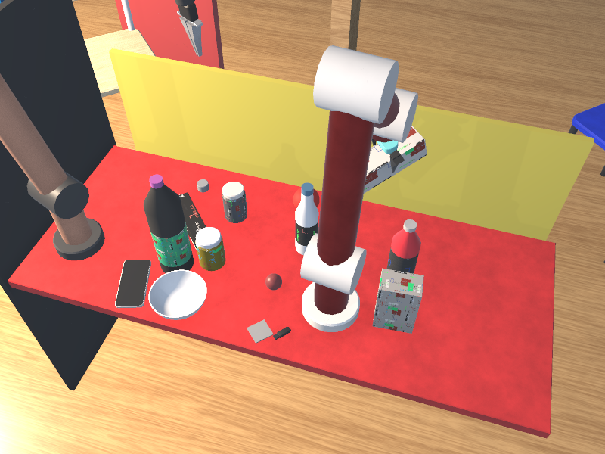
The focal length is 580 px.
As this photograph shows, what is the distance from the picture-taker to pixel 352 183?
44.16 inches

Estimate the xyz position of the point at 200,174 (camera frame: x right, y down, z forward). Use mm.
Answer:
(-311, -161, 1785)

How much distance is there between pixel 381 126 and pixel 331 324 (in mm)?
485

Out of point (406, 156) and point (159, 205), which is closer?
point (159, 205)

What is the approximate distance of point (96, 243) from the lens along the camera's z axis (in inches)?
61.47

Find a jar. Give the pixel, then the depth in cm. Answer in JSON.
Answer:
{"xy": [234, 202], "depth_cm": 158.2}

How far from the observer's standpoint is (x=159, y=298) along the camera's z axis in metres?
1.463

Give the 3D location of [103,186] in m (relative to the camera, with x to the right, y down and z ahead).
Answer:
(-0.594, -0.121, 1.748)

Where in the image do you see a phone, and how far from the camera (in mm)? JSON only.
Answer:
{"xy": [133, 284], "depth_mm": 1504}

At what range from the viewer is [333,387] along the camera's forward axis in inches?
78.43

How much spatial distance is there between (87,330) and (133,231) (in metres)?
0.541

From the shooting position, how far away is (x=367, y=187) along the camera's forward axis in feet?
5.030

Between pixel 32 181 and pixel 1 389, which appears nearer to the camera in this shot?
pixel 32 181

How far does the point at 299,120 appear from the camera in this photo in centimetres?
173.5

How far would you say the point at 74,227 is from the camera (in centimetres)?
150.7

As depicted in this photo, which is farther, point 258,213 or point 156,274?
point 258,213

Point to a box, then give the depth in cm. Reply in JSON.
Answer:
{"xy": [398, 300], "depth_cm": 133.1}

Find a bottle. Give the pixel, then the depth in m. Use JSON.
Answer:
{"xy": [305, 219], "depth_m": 1.472}

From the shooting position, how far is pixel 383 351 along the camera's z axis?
4.556 ft

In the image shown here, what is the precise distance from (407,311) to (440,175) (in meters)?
0.536

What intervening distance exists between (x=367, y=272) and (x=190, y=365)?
83.9cm
